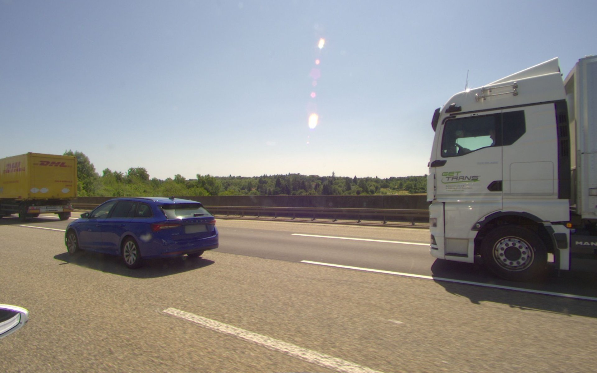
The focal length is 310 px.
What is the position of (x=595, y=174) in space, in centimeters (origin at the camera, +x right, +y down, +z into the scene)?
(466, -27, 480)

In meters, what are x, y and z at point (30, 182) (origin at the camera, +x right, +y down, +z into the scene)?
(-15.96, -0.56, 18.14)

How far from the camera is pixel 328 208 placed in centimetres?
1635

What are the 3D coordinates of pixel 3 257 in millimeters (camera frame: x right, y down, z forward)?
(-7187, 1521, 7439)

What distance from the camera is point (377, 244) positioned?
9.45 m

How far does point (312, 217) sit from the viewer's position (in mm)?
18250

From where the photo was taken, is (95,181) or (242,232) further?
(95,181)

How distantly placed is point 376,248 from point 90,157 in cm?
6803

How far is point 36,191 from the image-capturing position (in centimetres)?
1838

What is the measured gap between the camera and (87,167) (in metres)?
58.7

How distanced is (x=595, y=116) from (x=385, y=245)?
18.5ft

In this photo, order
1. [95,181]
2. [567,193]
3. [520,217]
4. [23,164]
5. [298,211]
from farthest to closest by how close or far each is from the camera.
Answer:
[95,181]
[23,164]
[298,211]
[520,217]
[567,193]

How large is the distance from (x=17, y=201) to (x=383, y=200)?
23521mm

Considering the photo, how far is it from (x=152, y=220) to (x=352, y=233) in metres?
7.97

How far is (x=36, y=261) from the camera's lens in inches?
275

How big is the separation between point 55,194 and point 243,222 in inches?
488

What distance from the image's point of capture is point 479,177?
5703 mm

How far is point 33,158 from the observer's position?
18.3 m

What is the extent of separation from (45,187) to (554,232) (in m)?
23.8

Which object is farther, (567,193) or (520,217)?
(520,217)

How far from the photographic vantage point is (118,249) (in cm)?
659

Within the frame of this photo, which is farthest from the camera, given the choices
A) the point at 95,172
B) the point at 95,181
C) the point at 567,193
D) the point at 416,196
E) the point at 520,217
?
the point at 95,181
